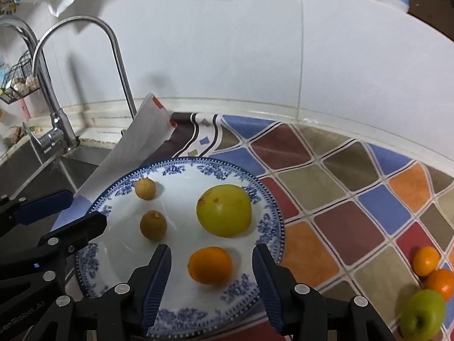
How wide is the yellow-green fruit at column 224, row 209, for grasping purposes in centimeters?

around 4.7 cm

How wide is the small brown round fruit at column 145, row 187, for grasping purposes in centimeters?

around 2.6 cm

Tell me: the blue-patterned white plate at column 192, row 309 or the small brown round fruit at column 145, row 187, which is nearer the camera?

the blue-patterned white plate

